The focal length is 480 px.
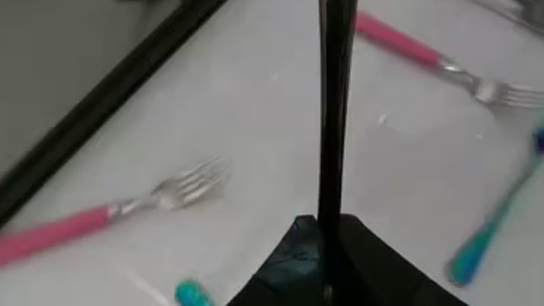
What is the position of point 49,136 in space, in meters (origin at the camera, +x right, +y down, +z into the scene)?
(-0.175, -0.013, 0.381)

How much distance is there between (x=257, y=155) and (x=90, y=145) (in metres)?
0.136

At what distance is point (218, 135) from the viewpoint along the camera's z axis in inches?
15.83

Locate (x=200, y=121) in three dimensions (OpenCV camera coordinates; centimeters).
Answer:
(-6.0, -2.6, 40.6)

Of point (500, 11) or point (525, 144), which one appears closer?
point (525, 144)

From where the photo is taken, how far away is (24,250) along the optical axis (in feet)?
1.146

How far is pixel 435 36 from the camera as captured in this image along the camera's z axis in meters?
0.451

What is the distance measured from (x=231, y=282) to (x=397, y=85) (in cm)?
22.1

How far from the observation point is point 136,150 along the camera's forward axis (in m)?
0.393

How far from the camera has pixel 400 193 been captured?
388mm

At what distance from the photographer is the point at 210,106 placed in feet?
1.351

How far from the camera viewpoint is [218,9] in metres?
0.451

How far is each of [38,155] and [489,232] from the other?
0.358 metres

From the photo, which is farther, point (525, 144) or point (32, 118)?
point (32, 118)

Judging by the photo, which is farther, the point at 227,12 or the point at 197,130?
the point at 227,12

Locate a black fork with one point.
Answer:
[331, 52]

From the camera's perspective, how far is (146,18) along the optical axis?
1.466 m

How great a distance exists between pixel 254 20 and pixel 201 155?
0.142m
